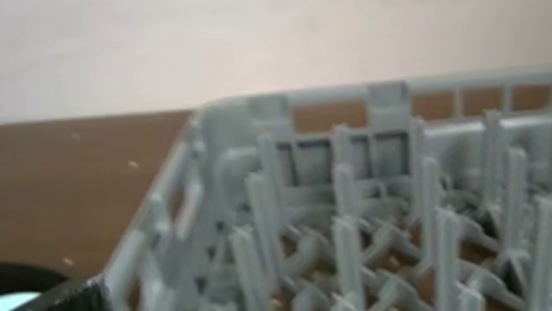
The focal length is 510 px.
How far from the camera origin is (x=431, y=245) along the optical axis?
0.332 metres

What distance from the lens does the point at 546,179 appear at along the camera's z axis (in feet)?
1.333

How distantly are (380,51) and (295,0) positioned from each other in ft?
0.382

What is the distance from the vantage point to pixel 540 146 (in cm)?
39.6

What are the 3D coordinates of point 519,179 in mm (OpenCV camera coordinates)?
(151, 15, 301)

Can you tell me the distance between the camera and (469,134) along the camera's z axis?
0.400 meters

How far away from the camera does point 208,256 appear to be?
1.307 ft

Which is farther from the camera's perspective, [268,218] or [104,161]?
[104,161]

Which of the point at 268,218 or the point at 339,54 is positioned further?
the point at 339,54

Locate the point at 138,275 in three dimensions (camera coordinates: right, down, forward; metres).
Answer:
(-0.067, 0.059, 0.273)

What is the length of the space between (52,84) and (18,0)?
0.108m

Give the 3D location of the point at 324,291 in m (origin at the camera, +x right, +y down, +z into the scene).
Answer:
(0.032, 0.086, 0.335)

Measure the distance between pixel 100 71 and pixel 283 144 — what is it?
347mm

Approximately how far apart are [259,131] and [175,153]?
0.088 meters

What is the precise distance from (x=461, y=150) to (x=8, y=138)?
553 mm

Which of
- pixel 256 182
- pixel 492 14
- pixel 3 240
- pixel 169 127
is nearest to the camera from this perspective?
pixel 256 182

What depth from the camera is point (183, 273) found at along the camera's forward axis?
33.0 cm

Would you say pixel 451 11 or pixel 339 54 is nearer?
pixel 451 11

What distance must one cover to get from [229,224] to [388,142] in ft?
0.469

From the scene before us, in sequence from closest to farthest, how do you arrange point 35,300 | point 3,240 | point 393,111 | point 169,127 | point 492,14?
point 35,300, point 393,111, point 3,240, point 492,14, point 169,127

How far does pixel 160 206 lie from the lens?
308 millimetres

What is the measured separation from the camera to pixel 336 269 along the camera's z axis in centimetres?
36.8

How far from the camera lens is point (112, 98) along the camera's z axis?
0.690 metres
